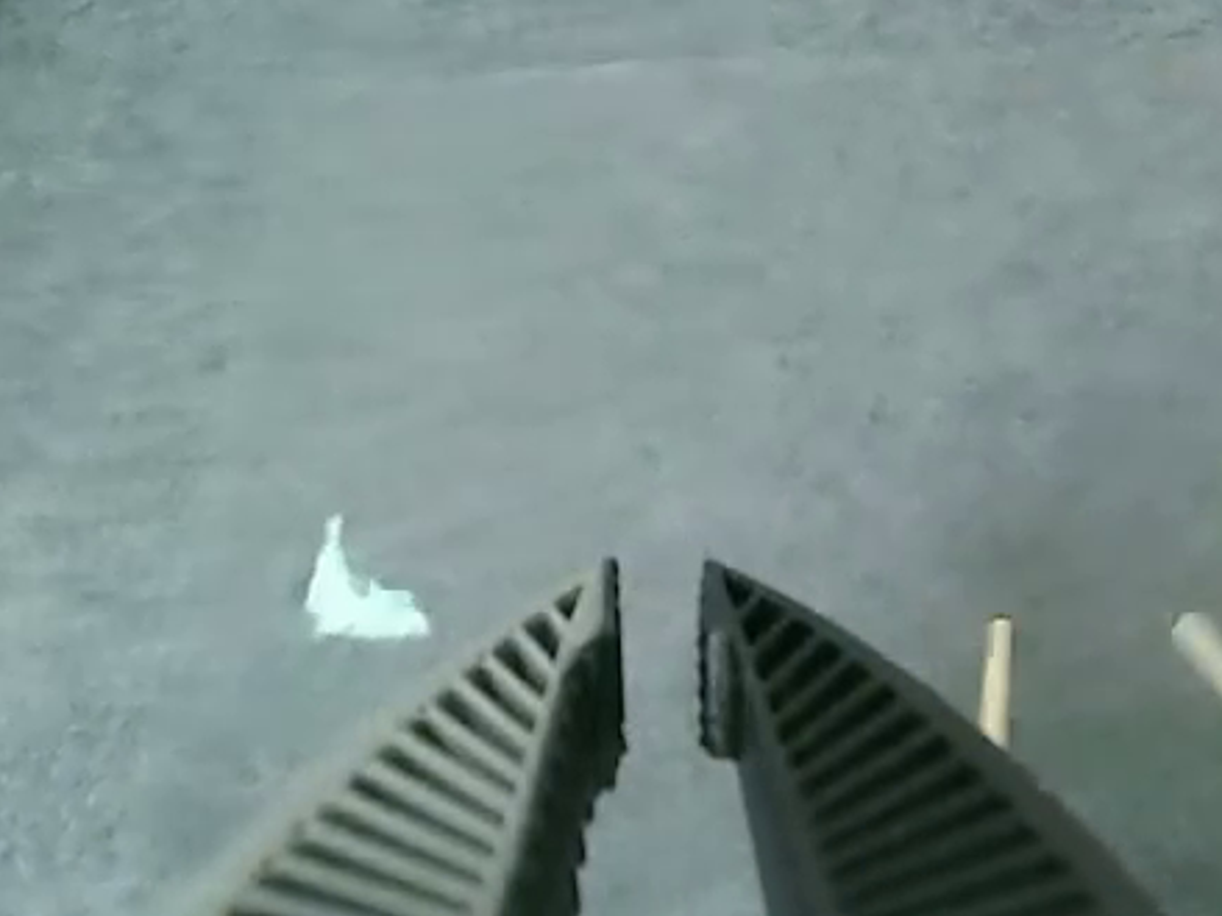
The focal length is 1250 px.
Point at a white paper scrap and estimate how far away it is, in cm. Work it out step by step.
Location: (357, 602)
Edge pixels: (319, 632), (376, 579)
Apparent size = sqrt((376 - 319)^2 + (632 - 579)^2) = 78 px
True size ≈ 2.1 cm
Depth = focal length * true size / apparent size = 1250 * 2.1 / 78 = 33.7 cm
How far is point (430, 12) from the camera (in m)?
0.46
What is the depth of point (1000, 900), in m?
0.09
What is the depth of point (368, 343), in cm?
39.2
